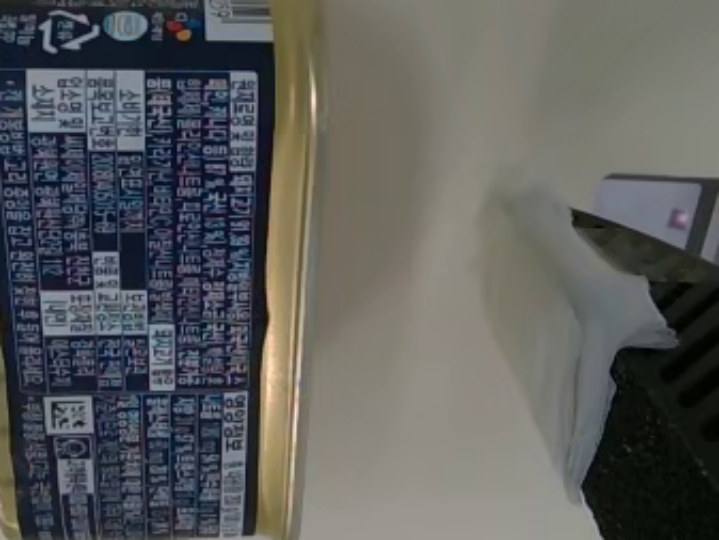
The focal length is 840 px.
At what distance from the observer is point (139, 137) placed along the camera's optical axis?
0.106 metres

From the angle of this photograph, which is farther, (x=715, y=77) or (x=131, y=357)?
(x=715, y=77)

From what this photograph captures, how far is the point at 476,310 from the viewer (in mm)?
198

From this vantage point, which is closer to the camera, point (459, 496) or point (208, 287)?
point (208, 287)

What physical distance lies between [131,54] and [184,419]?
0.055 metres

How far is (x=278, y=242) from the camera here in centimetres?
11.7

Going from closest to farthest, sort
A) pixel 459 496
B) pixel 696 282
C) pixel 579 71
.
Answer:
pixel 696 282, pixel 579 71, pixel 459 496

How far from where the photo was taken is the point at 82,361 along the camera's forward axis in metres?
0.118

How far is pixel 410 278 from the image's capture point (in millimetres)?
189

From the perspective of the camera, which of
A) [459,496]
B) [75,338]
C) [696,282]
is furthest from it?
[459,496]

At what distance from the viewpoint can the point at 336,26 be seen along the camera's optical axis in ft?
0.520

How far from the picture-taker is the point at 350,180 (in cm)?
17.4

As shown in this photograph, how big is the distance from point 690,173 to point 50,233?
0.146 meters

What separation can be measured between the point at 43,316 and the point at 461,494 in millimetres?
139

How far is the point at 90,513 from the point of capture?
0.132m

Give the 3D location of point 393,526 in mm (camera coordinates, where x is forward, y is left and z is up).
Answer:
(221, -8, -66)

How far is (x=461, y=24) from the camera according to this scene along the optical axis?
16.5cm

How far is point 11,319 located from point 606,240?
7.9 centimetres

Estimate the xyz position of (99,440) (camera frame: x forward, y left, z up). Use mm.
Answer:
(125, 40, -26)

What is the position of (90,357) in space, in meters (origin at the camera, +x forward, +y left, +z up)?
(0.118, 0.039, -0.013)

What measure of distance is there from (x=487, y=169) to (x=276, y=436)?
0.261 ft

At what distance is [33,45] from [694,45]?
0.139m

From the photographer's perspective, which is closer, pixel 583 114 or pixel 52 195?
pixel 52 195
